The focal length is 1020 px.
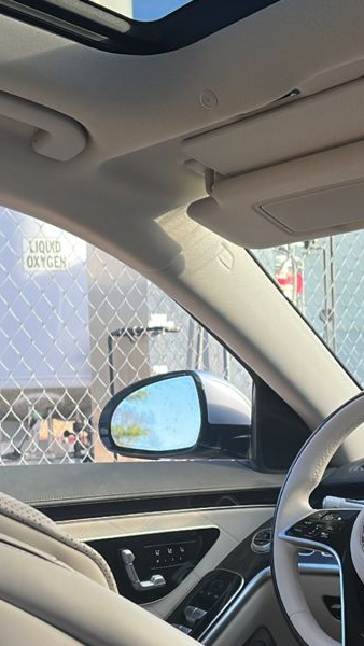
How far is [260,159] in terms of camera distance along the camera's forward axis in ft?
7.97

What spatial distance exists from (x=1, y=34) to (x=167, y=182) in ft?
2.38

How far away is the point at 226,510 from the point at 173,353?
800mm

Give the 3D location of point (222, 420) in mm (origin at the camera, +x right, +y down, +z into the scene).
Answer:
(113, 274, 2854)

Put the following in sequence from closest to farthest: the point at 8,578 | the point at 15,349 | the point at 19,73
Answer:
the point at 8,578, the point at 19,73, the point at 15,349

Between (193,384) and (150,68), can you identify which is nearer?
(150,68)

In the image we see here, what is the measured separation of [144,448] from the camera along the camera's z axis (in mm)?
2746

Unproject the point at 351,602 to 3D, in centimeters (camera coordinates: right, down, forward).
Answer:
(33, 55, 198)

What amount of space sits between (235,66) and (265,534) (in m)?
1.15

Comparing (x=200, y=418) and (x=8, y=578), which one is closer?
(x=8, y=578)

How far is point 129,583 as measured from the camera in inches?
93.0

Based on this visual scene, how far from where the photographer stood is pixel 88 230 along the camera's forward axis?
2.60 metres

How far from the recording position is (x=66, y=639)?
0.78 meters

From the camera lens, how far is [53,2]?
199 cm

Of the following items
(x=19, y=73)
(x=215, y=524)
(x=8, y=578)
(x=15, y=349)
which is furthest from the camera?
(x=15, y=349)

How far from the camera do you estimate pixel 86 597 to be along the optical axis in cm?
80

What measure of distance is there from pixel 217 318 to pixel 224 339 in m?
0.08

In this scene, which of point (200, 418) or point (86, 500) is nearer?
point (86, 500)

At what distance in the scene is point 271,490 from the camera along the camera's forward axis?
2.72m

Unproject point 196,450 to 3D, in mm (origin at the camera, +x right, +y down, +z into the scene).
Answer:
(40, 353, 2807)

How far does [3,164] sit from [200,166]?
475 mm

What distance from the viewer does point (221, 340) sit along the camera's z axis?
2762 millimetres

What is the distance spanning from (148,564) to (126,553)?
0.25ft
